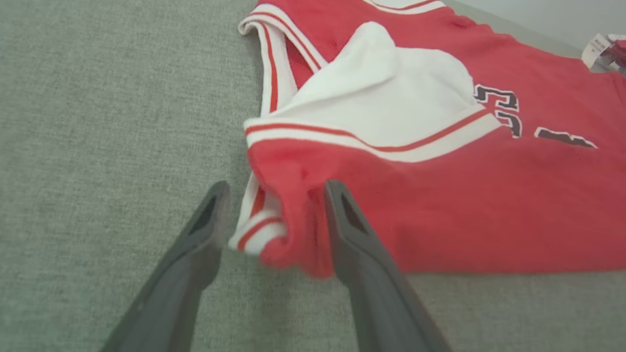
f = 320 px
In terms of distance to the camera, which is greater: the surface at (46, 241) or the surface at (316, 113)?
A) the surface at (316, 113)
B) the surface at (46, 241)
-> A)
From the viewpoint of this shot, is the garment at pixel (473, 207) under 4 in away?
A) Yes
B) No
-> B)
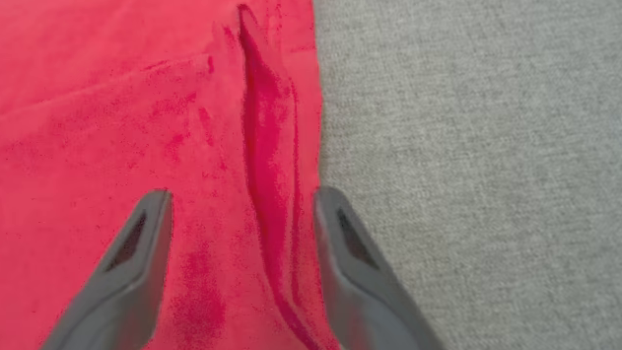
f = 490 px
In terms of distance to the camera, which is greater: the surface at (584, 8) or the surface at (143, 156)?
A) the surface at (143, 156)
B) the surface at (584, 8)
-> B)
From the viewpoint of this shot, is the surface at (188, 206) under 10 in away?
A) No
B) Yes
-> B)
